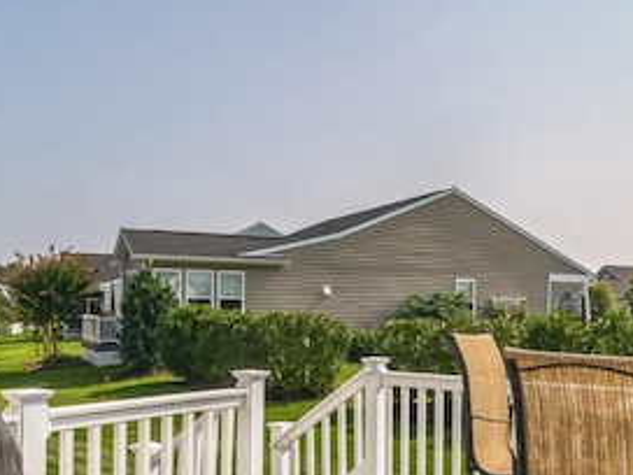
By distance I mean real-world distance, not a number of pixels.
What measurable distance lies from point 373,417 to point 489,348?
157cm

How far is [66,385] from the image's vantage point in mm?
15079

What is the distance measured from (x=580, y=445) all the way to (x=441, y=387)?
2.49m

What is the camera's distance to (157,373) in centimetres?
1629

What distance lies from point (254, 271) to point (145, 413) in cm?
1559

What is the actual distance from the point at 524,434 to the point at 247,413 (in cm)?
195

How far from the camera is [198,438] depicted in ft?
13.6

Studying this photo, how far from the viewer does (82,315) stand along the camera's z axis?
21.9 meters

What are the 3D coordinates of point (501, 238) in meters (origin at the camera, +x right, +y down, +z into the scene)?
(5.22, 0.08, 21.40)

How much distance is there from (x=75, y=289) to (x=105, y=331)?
1219 millimetres

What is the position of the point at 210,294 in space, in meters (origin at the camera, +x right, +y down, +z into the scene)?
(-2.46, 1.42, 18.66)

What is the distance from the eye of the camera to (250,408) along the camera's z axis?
3.96 metres

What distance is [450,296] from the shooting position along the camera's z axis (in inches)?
789

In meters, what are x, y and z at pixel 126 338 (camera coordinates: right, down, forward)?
(-3.92, 2.18, 16.54)

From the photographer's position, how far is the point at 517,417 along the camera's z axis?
7.59 ft

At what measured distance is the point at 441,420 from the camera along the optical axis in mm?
4712

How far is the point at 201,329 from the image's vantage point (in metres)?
14.4
